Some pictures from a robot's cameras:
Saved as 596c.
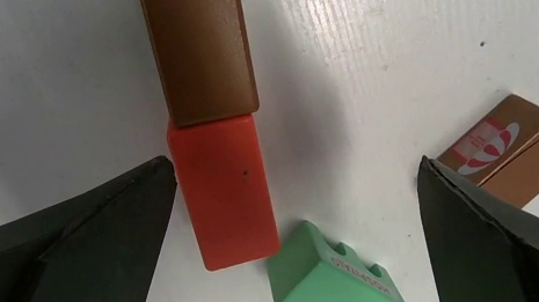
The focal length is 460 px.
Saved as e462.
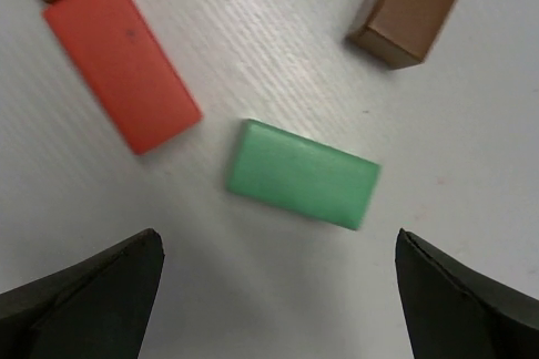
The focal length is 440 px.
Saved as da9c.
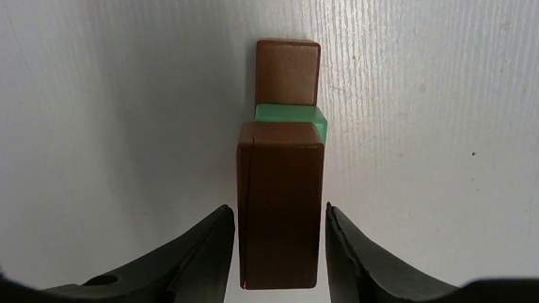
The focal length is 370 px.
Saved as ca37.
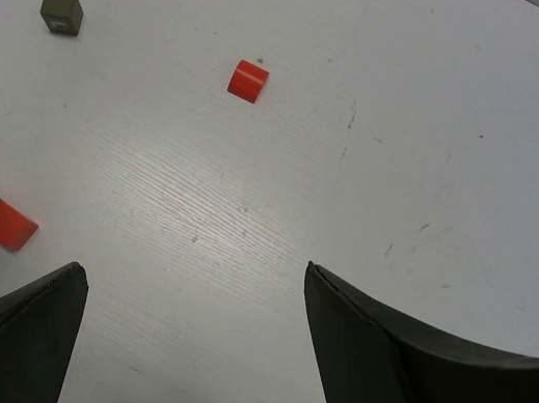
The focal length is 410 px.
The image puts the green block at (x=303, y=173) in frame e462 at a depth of 0.17 m.
